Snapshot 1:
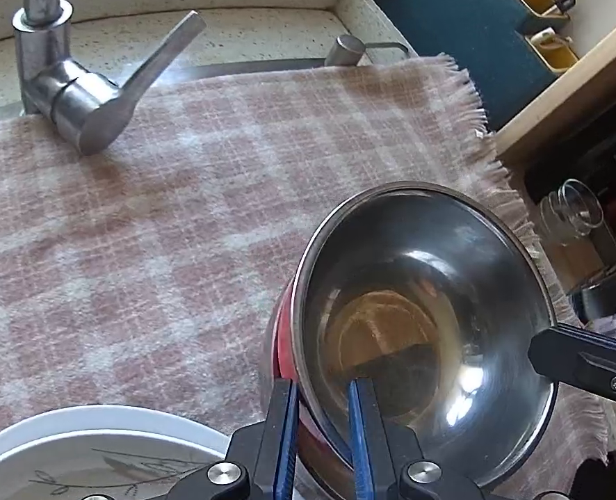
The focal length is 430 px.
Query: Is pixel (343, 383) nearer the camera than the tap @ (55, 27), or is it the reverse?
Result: pixel (343, 383)
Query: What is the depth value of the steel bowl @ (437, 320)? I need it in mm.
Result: approximately 177 millimetres
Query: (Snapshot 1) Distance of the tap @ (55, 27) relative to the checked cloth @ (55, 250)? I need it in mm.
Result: approximately 127 millimetres
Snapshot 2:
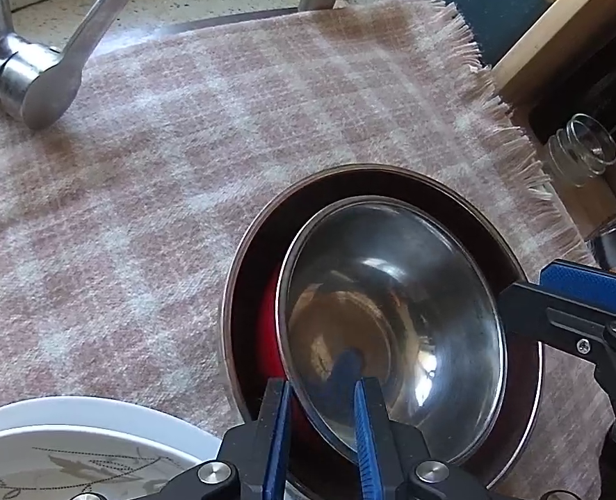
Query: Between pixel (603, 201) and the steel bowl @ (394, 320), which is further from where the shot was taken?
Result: pixel (603, 201)
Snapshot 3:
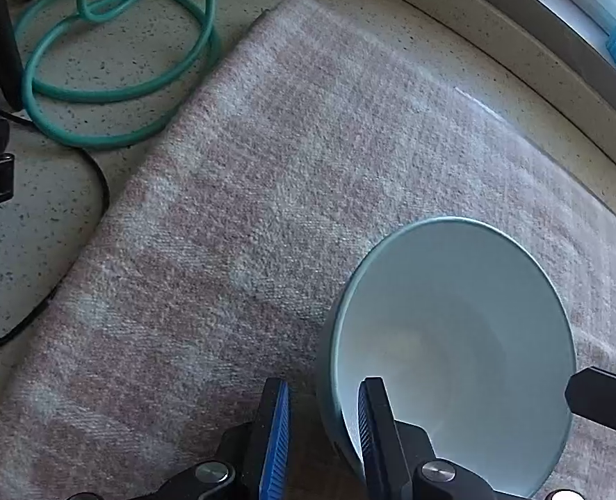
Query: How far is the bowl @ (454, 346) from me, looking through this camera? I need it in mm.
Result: approximately 159 millimetres
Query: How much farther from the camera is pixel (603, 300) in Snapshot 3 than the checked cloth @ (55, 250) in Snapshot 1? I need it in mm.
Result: 53 millimetres
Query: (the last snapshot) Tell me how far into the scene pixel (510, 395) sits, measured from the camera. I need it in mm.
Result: approximately 149 millimetres
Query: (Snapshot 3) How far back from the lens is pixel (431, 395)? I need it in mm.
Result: approximately 155 millimetres
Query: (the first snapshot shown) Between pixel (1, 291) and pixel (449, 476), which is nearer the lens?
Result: pixel (449, 476)
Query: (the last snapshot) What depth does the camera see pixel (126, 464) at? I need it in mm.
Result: approximately 134 millimetres
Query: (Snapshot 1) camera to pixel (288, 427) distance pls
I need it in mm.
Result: approximately 97 millimetres
